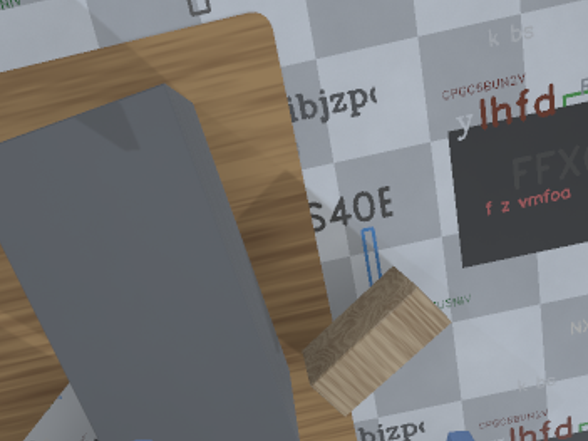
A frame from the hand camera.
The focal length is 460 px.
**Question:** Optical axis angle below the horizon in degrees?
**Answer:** ~80°

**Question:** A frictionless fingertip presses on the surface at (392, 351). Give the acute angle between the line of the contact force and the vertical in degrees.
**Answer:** ~0°

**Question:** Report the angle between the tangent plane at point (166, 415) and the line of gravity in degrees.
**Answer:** ~90°

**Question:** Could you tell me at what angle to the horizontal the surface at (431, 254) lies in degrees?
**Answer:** ~0°

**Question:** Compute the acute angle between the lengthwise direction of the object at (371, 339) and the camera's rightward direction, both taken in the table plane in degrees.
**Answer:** ~45°

